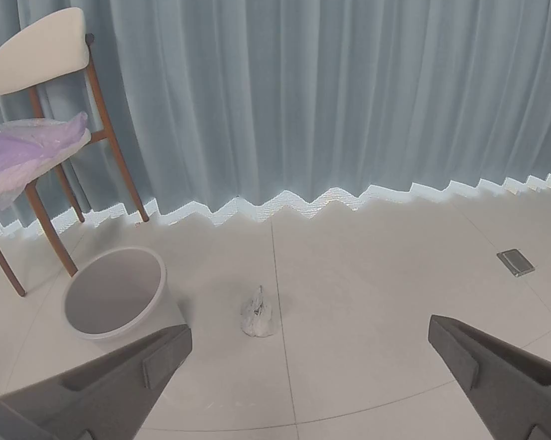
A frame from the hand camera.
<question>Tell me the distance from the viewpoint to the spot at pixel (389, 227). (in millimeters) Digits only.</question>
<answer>886</answer>
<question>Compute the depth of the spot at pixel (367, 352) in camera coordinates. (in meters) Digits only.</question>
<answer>0.550</answer>
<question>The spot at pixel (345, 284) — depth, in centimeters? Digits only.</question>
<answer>71.7</answer>
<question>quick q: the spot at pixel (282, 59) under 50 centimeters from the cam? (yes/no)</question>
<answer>No</answer>
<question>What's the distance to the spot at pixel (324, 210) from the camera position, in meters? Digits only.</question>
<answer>1.008</answer>
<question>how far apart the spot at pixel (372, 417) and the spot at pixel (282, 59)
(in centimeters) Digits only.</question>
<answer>98.7</answer>
